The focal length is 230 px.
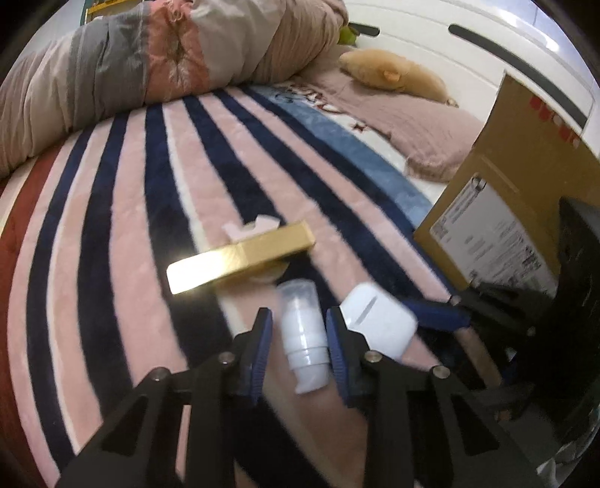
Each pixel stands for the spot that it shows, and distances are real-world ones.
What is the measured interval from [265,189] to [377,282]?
0.123 meters

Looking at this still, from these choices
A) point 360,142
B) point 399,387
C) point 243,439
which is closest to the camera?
point 399,387

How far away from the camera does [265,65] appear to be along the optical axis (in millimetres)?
375

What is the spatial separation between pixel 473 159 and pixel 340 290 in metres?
0.139

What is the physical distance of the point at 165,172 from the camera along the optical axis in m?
0.190

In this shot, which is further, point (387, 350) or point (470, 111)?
point (470, 111)

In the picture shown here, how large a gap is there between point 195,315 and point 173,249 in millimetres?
52

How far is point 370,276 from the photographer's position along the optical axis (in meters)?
0.164

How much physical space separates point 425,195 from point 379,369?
25.9 centimetres

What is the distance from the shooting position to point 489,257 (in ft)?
0.449

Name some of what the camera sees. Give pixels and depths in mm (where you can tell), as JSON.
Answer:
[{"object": "gold rectangular box", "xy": [240, 259], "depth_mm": 124}, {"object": "case", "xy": [378, 323], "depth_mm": 121}, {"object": "tan plush toy", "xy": [394, 75], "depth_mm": 304}, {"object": "small white pump bottle", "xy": [304, 338], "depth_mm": 115}, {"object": "striped blanket", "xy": [131, 225], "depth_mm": 144}, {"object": "cardboard box", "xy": [525, 169]}]

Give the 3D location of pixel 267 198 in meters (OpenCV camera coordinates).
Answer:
(-0.027, -0.048, 0.192)

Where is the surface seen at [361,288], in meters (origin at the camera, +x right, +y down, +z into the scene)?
(0.037, 0.021, 0.134)

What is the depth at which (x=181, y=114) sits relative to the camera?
286 mm

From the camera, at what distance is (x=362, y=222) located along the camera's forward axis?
0.651 feet

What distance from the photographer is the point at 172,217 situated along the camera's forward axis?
157 mm

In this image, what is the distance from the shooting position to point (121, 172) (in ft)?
0.595

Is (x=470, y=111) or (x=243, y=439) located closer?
(x=243, y=439)
